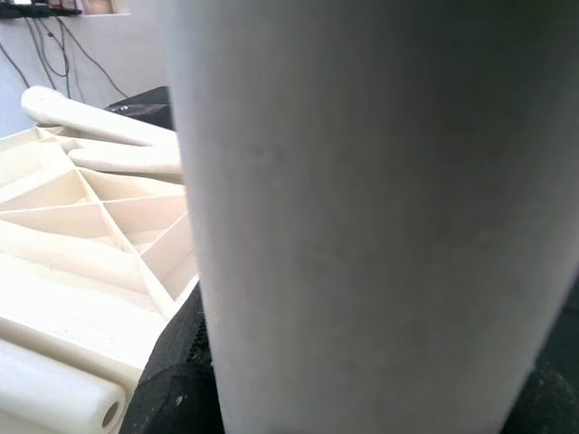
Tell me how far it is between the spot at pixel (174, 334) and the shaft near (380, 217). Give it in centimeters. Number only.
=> 4.3
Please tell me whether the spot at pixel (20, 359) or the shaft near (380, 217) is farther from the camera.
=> spot at pixel (20, 359)
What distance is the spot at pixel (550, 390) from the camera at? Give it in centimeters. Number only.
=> 6.1
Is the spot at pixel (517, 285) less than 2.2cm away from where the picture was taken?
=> no
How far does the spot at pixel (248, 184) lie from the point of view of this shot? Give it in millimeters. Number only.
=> 47
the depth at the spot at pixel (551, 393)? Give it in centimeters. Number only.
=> 6.1
